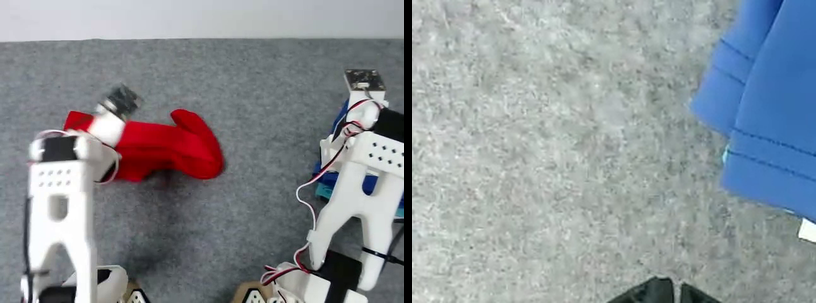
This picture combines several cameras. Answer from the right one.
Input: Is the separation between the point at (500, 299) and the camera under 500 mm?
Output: Yes.
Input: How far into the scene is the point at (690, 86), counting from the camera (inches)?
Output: 9.2 in.
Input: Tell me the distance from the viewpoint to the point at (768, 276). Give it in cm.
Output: 24.5 cm.
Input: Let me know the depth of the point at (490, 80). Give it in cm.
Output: 24.4 cm.
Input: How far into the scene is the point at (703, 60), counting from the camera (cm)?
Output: 23.2 cm.
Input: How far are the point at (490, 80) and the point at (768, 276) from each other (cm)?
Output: 13.7 cm.
